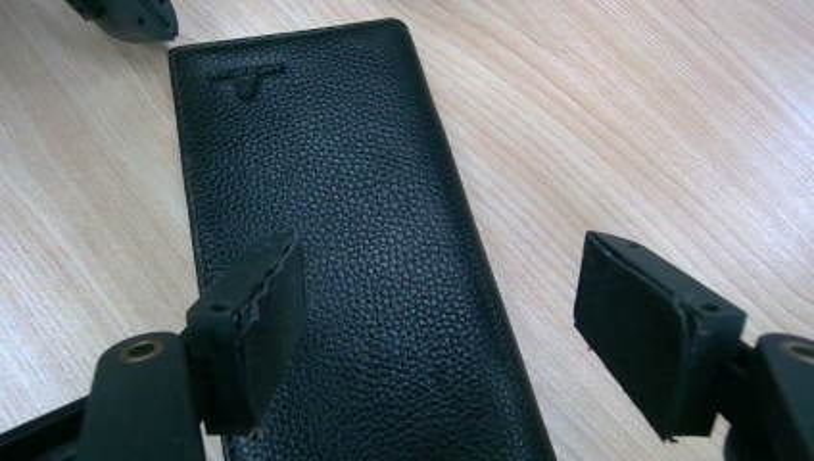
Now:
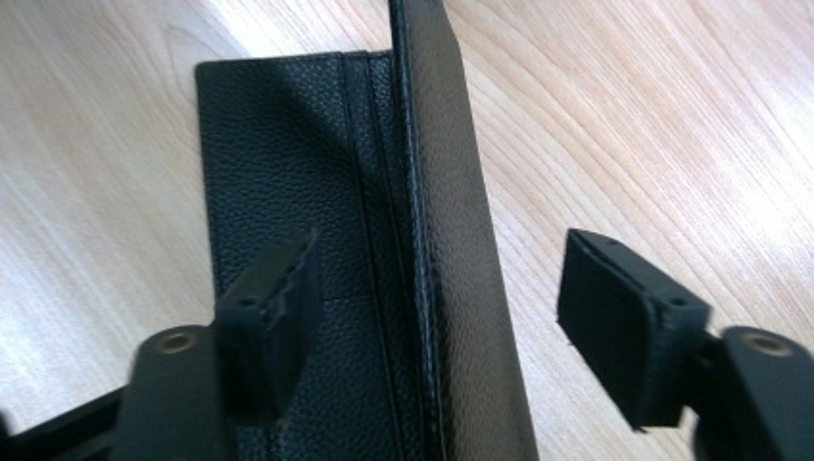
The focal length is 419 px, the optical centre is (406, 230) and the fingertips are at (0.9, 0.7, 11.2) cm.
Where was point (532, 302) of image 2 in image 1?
[545, 272]
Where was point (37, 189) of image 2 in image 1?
[35, 185]
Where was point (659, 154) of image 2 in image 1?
[657, 123]
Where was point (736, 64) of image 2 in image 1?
[720, 38]
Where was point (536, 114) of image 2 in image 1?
[529, 92]
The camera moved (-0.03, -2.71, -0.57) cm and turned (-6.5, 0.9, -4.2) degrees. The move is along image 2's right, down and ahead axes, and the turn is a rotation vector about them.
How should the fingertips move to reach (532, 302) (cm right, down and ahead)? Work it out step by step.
Match in image 1: (545, 272)
Lens distortion: small
With the camera's turn undone = (545, 272) rotated by (6.5, -0.9, 4.2) degrees = (535, 234)
Parallax in y = 234 − 302 = -68 px
Pixels from centre = 234 − 230 = 4 px
Depth = (focal length × move down − pixels from centre × move ahead) / parallax = (419 × (-2.71) − 4 × (-0.57)) / (-68) = (-1135.49 − (-2.28)) / (-68) = -1133.21 / (-68) = 16.7 cm
Right of the camera = (x − centre x) × depth / focal length = (532 − 406) × 16.7 / 419 = 5.0 cm
Down from the camera = (y − centre y) × depth / focal length = (302 − 230) × 16.7 / 419 = 2.9 cm
From the fingertips = (right, down, depth) − fingertips = (5.0, 2.9, 16.7) − (0.9, 0.7, 11.2) = (4.1, 2.2, 5.5) cm
Between the fingers? no
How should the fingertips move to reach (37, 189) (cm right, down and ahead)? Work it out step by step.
Match in image 1: (35, 185)
Lens distortion: small
With the camera's turn undone = (35, 185) rotated by (6.5, -0.9, 4.2) degrees = (21, 107)
Parallax in y = 107 − 189 = -82 px
Pixels from centre = 107 − 230 = -123 px
Depth = (focal length × move down − pixels from centre × move ahead) / parallax = (419 × (-2.71) − (-123) × (-0.57)) / (-82) = (-1135.49 − 70.11) / (-82) = -1205.6 / (-82) = 14.7 cm
Right of the camera ≈ -13.1 cm
Down from the camera ≈ -1.5 cm
From the fingertips = (right, down, depth) − fingertips = (-13.1, -1.5, 14.7) − (0.9, 0.7, 11.2) = (-14.0, -2.2, 3.5) cm
Between the fingers? no
